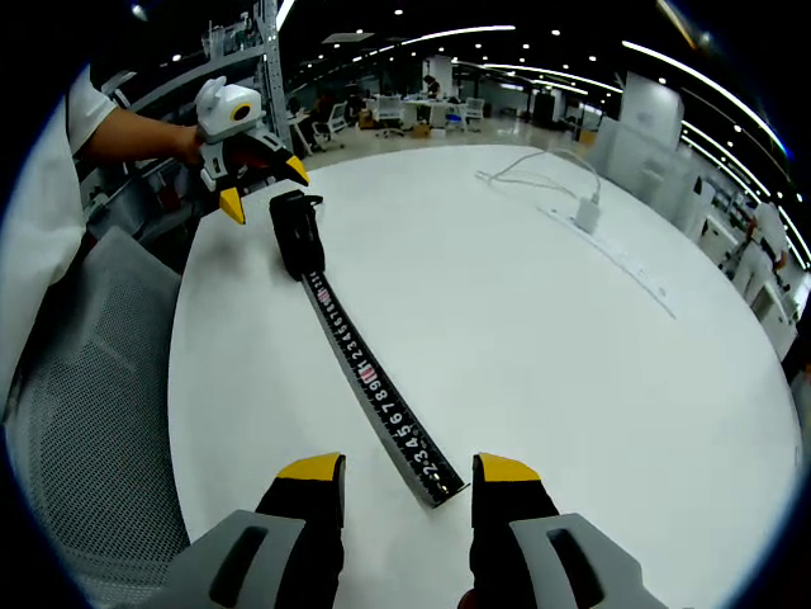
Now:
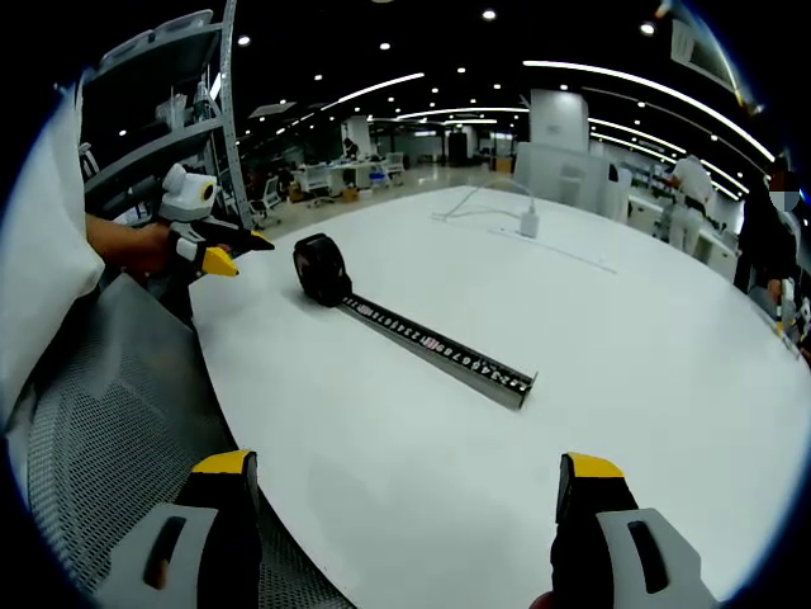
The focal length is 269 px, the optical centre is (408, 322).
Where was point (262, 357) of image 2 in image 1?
[215, 326]
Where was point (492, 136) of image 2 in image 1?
[581, 106]
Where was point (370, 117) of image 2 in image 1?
[455, 59]
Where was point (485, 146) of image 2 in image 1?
[572, 114]
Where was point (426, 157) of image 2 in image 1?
[509, 110]
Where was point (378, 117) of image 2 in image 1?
[463, 60]
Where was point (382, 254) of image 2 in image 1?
[390, 214]
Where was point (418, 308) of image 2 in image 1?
[387, 306]
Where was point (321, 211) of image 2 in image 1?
[389, 142]
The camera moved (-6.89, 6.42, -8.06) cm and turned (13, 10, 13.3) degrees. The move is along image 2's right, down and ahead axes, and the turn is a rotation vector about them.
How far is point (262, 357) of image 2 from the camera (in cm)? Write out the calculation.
Match in image 1: (215, 326)
Lens distortion: too large to triangulate
Depth ≈ 26.0 cm
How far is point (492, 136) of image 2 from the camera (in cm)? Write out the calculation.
Match in image 1: (581, 106)
Lens distortion: too large to triangulate
Depth ≈ 451.4 cm
